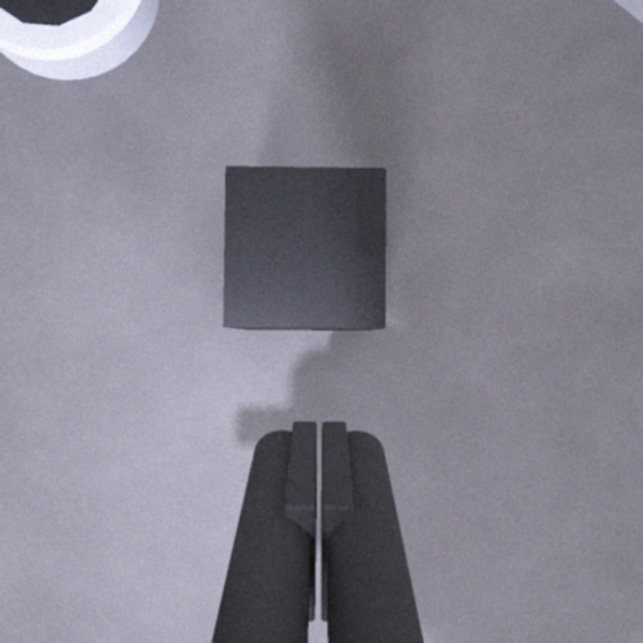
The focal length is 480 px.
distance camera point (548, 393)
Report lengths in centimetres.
about 23.6 centimetres

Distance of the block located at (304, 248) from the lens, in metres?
about 0.177 metres

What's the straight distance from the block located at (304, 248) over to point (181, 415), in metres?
about 0.110 metres

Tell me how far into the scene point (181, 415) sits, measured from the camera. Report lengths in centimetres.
about 23.3 centimetres

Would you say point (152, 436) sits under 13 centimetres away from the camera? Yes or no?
no

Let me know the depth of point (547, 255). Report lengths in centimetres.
about 23.8 centimetres

